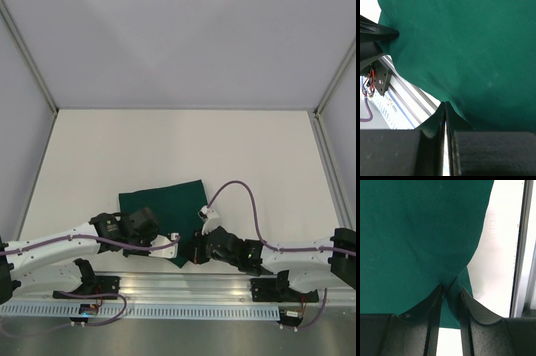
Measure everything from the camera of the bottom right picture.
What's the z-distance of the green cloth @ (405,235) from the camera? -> The camera sees the green cloth @ (405,235) at a depth of 14.0 cm.
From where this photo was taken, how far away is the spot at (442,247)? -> The distance between the lens and the spot at (442,247) is 12.8 cm.
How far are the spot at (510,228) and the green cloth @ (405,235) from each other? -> The actual distance between the spot at (510,228) and the green cloth @ (405,235) is close to 10.9 cm.
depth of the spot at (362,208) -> The spot at (362,208) has a depth from the camera of 13.6 cm.
